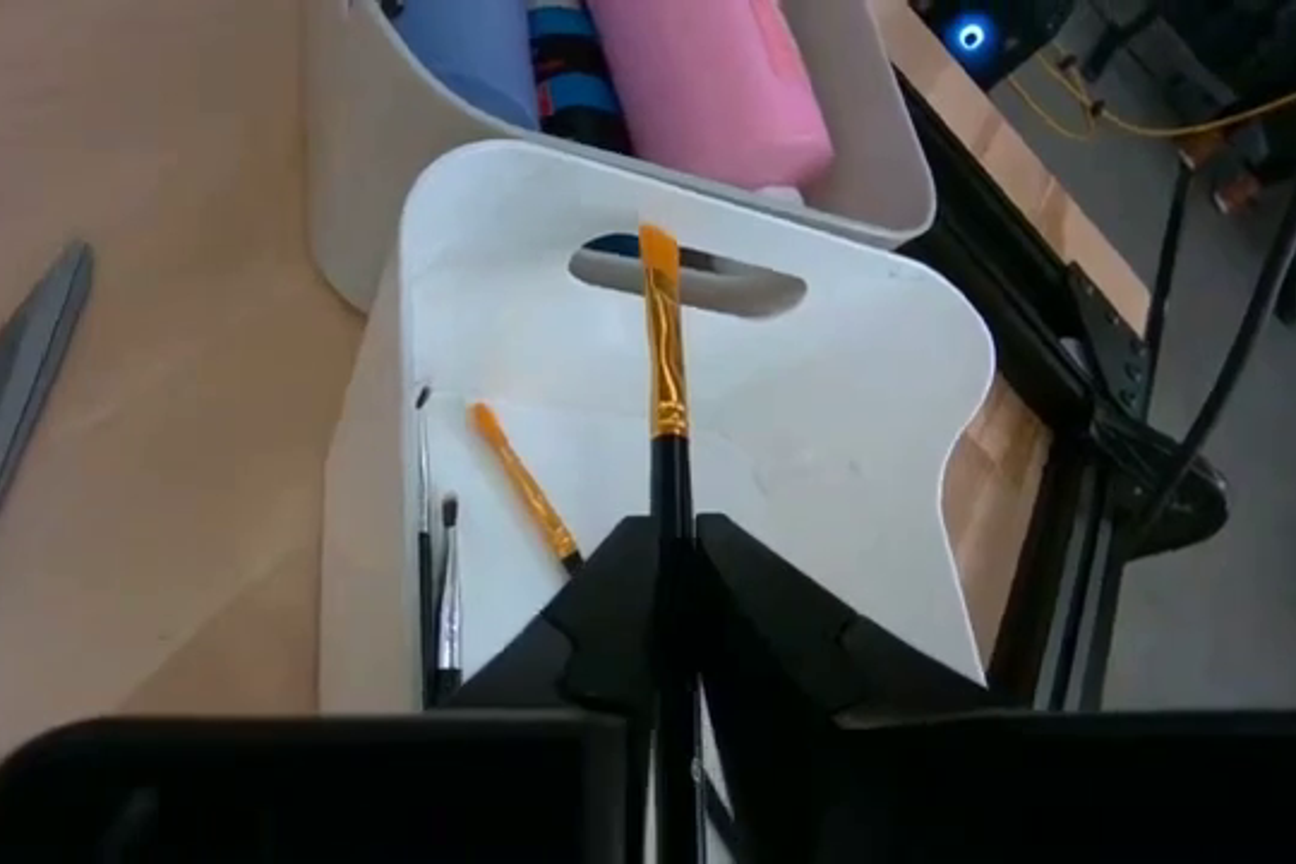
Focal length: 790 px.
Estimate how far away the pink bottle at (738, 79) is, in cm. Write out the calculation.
Actual size: about 4.5 cm
Endpoints: (628, 114), (800, 60)
Size in the image = sqrt((800 - 628)^2 + (114 - 60)^2) = 180 px
Distance = focal length * actual size / size in the image = 790 * 4.5 / 180 = 19.8 cm
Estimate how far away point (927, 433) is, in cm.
19.0
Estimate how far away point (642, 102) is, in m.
0.20
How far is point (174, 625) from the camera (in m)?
0.15
